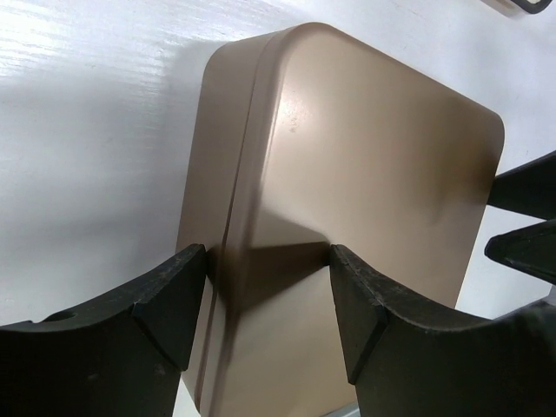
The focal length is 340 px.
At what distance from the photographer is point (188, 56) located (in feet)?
0.52

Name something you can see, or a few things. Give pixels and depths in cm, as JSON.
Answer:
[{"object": "closed gold metal tin", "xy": [347, 174], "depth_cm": 14.4}]

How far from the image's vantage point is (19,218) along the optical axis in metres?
0.14

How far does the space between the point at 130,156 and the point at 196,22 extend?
0.07m

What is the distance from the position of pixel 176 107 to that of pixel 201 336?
10.5cm

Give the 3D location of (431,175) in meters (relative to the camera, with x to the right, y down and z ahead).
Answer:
(0.079, -0.020, 0.178)

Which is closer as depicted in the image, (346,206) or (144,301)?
(144,301)

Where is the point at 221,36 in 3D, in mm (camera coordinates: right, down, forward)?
(-29, -85, 162)

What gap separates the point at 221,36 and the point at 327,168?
3.38 inches

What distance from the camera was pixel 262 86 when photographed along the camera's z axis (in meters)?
0.12

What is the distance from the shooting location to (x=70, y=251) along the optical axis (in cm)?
15.3

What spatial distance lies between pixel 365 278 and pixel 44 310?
146mm

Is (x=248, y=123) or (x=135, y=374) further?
(x=248, y=123)

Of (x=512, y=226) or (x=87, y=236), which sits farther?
(x=512, y=226)

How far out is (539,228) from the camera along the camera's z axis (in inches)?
6.28

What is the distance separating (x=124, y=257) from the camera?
6.61 inches

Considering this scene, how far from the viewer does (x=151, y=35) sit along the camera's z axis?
0.479ft

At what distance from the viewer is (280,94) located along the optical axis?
117 millimetres
